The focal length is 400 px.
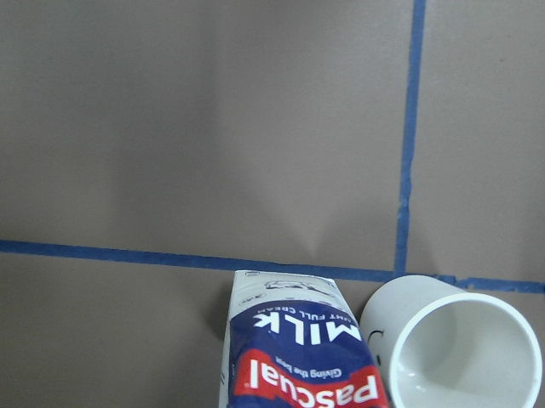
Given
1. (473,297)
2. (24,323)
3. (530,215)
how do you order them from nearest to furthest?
(473,297), (24,323), (530,215)

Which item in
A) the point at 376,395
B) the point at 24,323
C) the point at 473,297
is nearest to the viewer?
the point at 376,395

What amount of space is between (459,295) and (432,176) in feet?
0.399

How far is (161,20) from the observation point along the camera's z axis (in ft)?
1.015

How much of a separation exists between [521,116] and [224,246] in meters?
0.266

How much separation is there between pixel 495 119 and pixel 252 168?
0.203 m

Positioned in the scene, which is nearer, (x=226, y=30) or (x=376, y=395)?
(x=376, y=395)

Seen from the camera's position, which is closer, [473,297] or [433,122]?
[473,297]

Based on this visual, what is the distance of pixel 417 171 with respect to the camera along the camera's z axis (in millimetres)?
321

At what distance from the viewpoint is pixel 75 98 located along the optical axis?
30.7 cm

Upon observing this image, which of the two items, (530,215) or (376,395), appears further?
(530,215)

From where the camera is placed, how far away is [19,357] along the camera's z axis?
0.305 metres

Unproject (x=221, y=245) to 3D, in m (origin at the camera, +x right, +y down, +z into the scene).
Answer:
(-0.040, 0.031, 0.313)

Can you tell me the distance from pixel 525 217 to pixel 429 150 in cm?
9.8

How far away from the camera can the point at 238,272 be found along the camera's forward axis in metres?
0.296

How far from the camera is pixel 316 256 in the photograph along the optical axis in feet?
1.040

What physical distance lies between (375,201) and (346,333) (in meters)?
0.149

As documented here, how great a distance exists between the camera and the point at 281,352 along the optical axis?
0.590 ft

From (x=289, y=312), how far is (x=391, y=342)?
73 millimetres

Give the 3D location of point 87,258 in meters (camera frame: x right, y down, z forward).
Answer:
(-0.144, 0.041, 0.307)

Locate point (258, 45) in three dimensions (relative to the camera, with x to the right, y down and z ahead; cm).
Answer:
(-1.1, -12.8, 31.4)

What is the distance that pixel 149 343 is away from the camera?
1.015 feet

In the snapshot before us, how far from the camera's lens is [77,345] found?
0.307 meters
